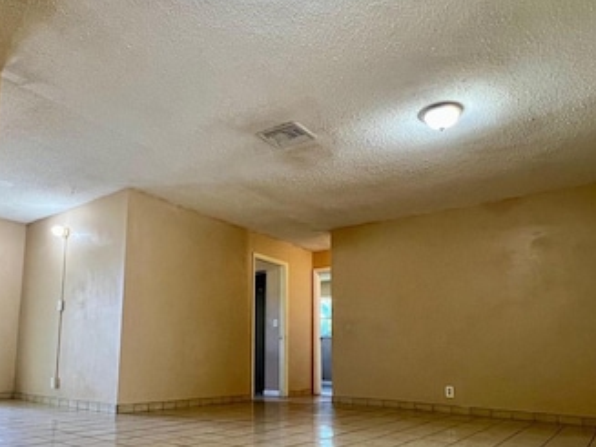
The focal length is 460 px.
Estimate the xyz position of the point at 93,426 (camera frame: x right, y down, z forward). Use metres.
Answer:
(-1.77, 1.74, 3.53)

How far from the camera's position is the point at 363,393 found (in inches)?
229

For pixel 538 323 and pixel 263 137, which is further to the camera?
pixel 538 323

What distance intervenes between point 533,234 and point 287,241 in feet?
10.7

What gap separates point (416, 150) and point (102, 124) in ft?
8.50

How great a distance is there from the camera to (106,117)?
11.2ft

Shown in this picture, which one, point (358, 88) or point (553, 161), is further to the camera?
point (553, 161)

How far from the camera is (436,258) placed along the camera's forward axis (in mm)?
5782

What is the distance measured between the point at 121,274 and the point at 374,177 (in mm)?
2762

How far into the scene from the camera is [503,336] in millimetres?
5170

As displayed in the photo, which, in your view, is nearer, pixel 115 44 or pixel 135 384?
pixel 115 44

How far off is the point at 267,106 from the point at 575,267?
357 cm

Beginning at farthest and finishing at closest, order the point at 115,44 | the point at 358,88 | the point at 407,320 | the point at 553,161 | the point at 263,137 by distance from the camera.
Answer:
the point at 407,320 → the point at 553,161 → the point at 263,137 → the point at 358,88 → the point at 115,44

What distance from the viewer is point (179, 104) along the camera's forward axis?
10.9 feet

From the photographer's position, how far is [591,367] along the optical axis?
470 centimetres

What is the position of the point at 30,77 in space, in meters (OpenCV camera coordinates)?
(-1.76, -0.93, 2.91)

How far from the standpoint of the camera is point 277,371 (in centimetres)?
676

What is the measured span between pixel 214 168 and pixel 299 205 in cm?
140

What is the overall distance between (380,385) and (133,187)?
379 cm

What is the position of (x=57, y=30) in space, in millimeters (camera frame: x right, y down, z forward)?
(-1344, -1047, 2526)

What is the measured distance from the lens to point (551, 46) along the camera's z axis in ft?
9.88

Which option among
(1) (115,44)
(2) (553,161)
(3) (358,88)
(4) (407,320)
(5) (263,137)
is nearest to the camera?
(1) (115,44)

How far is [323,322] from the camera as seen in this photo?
1002 centimetres
